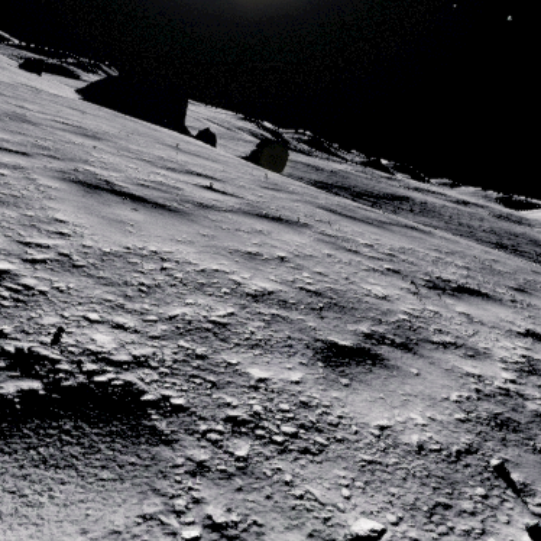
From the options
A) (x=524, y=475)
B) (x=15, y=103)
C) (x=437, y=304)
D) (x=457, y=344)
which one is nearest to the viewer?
(x=524, y=475)

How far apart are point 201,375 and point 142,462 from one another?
502mm

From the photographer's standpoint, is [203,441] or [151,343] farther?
[151,343]

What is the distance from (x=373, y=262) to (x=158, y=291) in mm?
2684

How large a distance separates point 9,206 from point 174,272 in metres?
1.24

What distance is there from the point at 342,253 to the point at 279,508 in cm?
339

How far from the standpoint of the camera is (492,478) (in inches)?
65.1

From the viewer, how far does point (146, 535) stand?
108 cm

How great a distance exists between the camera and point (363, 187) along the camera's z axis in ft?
237

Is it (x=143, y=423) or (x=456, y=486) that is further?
(x=456, y=486)

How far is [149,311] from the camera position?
84.1 inches

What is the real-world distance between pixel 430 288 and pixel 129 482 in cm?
349

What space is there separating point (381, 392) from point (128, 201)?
9.33ft

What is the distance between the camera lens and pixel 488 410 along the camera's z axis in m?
2.15

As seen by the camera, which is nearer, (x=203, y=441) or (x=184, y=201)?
(x=203, y=441)

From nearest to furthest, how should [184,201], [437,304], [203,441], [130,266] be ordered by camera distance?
1. [203,441]
2. [130,266]
3. [437,304]
4. [184,201]

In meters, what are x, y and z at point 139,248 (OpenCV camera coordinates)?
(-0.83, -0.15, 2.94)

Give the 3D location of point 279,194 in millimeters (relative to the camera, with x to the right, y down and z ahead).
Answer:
(153, -1250, 7464)

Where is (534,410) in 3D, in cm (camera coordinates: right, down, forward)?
(130, 68, 229)

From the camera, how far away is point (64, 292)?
2080 mm

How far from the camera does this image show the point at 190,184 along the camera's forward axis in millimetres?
5831

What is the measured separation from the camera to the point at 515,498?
5.19 feet

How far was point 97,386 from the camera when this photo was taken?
5.02 ft
